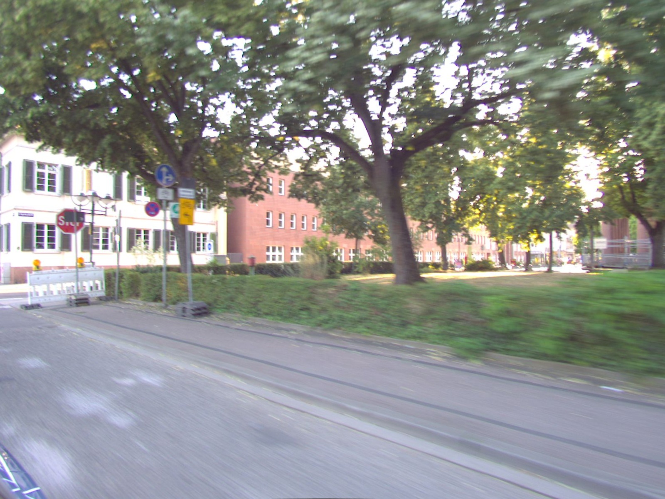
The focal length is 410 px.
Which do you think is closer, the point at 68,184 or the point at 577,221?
the point at 68,184

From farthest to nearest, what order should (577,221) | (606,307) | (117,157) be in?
1. (577,221)
2. (117,157)
3. (606,307)

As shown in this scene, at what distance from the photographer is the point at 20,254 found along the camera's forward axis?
23155 millimetres

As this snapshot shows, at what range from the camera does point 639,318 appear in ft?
15.2

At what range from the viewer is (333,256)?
63.1 feet

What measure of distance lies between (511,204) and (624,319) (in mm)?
27448

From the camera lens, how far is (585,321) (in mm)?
5003

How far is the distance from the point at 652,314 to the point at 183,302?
9904mm

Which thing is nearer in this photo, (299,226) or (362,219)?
(362,219)

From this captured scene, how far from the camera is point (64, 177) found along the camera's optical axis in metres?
24.8

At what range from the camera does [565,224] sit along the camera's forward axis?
2736 centimetres

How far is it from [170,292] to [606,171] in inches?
1208

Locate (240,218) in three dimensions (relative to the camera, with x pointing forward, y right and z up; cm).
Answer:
(3552, -795, 257)

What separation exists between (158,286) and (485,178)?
87.5ft

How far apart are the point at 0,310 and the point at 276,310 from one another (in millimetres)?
9773

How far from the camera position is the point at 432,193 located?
3340cm

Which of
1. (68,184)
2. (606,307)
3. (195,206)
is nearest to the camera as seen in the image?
(606,307)

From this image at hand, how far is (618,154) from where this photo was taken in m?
29.2

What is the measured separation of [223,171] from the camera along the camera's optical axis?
16444 mm

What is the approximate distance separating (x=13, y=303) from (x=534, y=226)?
100 feet

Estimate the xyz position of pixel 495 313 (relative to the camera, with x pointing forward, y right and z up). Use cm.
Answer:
(548, 214, -82)

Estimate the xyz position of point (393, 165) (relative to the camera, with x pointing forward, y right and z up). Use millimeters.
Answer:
(12246, 1791, 2405)

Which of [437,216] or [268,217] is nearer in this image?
[437,216]
